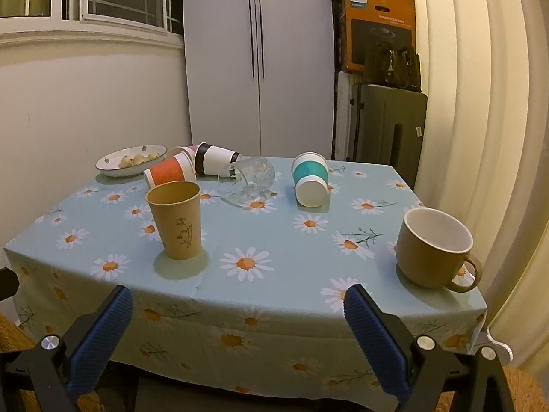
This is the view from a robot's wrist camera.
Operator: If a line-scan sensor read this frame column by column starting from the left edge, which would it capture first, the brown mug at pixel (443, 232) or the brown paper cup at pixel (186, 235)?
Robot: the brown paper cup
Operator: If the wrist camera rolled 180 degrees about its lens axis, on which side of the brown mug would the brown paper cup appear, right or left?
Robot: right
